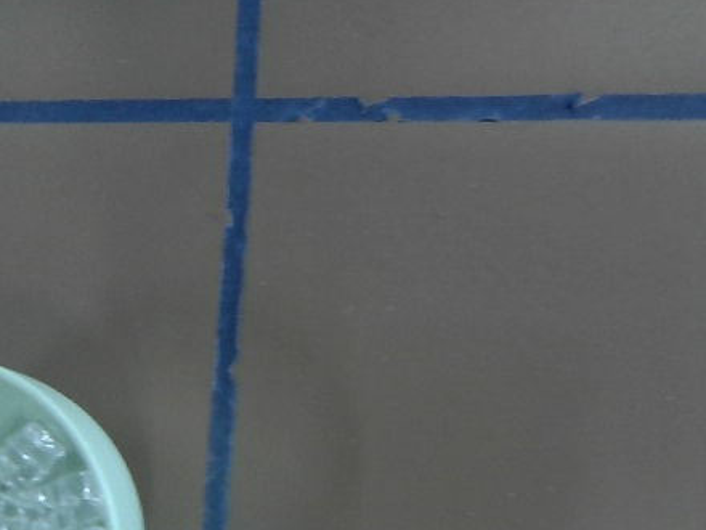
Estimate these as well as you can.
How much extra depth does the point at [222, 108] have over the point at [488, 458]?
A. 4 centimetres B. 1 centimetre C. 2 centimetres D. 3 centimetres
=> A
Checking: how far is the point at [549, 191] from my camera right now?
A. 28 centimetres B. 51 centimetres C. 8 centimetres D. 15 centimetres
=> A
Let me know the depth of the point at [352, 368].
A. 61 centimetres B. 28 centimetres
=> B
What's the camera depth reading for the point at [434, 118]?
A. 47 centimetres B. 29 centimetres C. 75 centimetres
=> B
